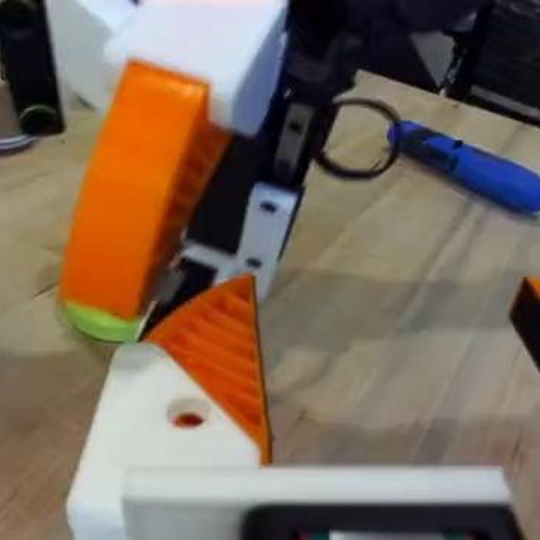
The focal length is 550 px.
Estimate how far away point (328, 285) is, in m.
0.46
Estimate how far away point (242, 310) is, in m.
0.15
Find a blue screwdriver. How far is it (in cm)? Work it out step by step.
Location: (479, 170)
Opposite edges: (468, 188), (487, 152)
Apparent size = sqrt((487 - 468)^2 + (188 - 152)^2) = 41 px
True size: about 4.4 cm
Distance = focal length * true size / apparent size = 550 * 4.4 / 41 = 59.0 cm
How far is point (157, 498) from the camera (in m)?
0.09
